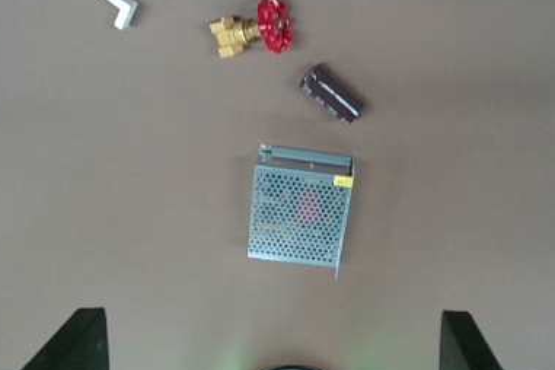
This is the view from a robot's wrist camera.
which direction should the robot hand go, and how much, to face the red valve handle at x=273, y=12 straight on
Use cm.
About 2.3 cm left and 13.6 cm up.
